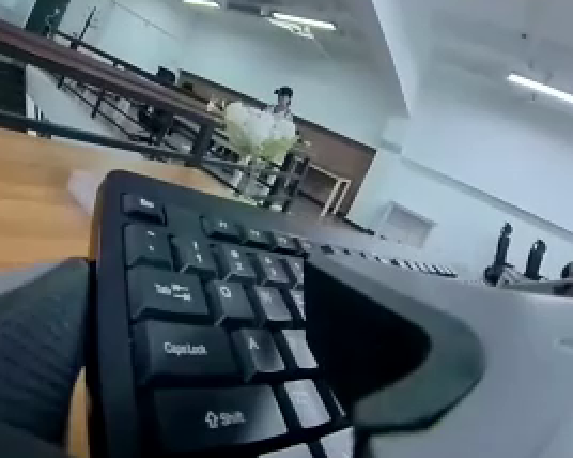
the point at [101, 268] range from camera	0.09 metres
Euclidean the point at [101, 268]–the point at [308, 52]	6.13 metres
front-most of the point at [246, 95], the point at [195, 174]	the point at [195, 174]
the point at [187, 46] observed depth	5.05 metres
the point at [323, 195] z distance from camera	5.69 metres
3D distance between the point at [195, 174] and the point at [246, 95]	4.85 metres
